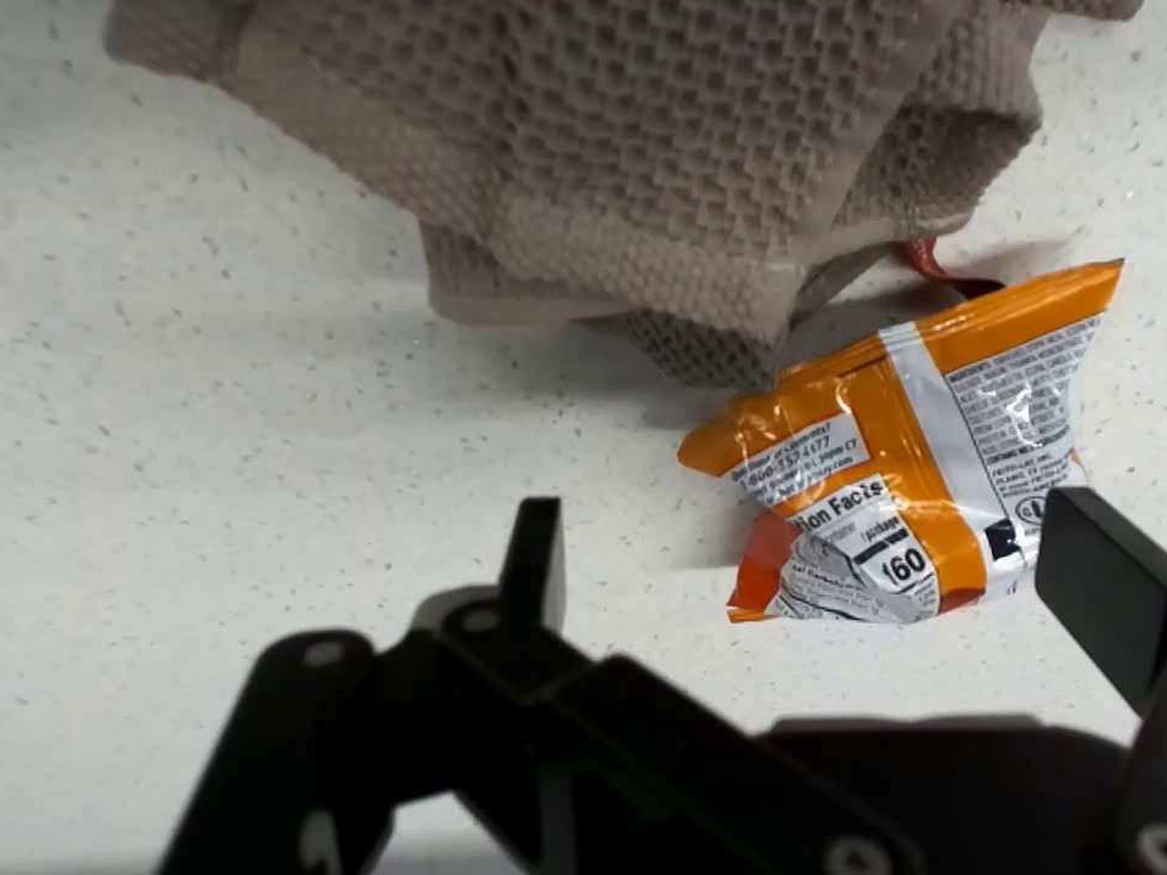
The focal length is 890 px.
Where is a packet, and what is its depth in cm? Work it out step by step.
Position in the image: (908, 474)
Edges: (889, 327), (978, 600)
Size in pixels = sqrt((978 - 889)**2 + (600 - 327)**2) = 287 px
Actual size ~ 7.8 cm
Depth = focal length * actual size / size in pixels = 890 * 7.8 / 287 = 24.2 cm
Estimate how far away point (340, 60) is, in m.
0.142
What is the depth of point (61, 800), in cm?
39.2
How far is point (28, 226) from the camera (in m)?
0.205
